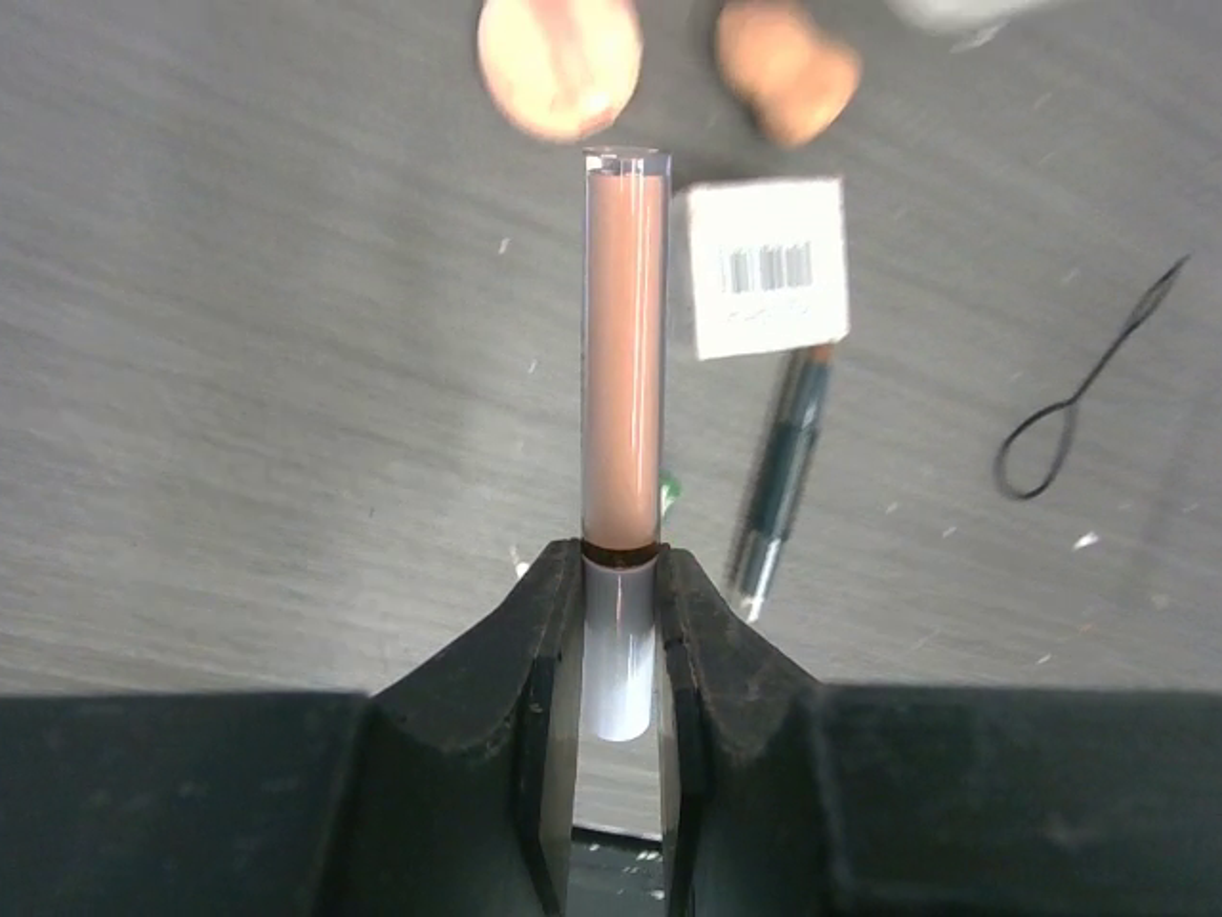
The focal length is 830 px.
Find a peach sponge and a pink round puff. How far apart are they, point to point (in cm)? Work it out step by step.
Peach sponge: pixel (789, 73), depth ≈ 29.1 cm
Pink round puff: pixel (560, 67), depth ≈ 28.8 cm
Gap across the image ≈ 8.1 cm
Depth gap = 29.1 - 28.8 = 0.3 cm
Straight-line distance = √(gap across the image² + depth gap²) = √(8.1² + 0.3²) = 8.1 cm
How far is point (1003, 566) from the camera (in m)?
0.396
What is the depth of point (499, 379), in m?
0.313
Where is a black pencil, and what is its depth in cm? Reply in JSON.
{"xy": [783, 478], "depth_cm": 34.1}
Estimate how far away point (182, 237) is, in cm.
27.4
